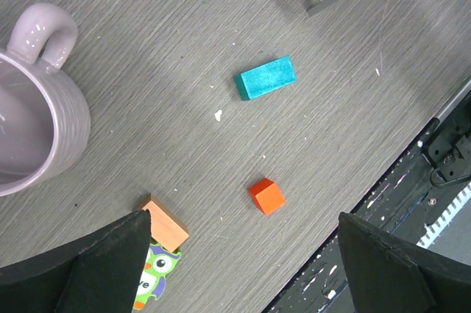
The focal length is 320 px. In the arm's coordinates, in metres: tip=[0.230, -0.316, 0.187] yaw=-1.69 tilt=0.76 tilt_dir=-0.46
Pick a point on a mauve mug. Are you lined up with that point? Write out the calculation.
Mauve mug: at (13, 117)
Where the gripper would land if it went straight down: (192, 168)
Error right in the picture: about -0.144 m
Error up in the picture: about 0.048 m
Picture right, in the arm's axes = (cos(yaw), sin(yaw)) = (cos(-1.69), sin(-1.69)) = (-0.119, -0.993)
Picture up, in the arm's axes = (-sin(yaw), cos(yaw)) = (0.993, -0.119)
Move = error right * picture right + error up * picture up = -0.144 * (-0.119, -0.993) + 0.048 * (0.993, -0.119) = (0.065, 0.137) m
Target = tip + move = (0.230, -0.316) + (0.065, 0.137) = (0.295, -0.179) m
Length of the move = sqrt(0.065^2 + 0.137^2) = 0.152 m
Lined up (within 0.02 m)? 0.152 >= 0.02, so no
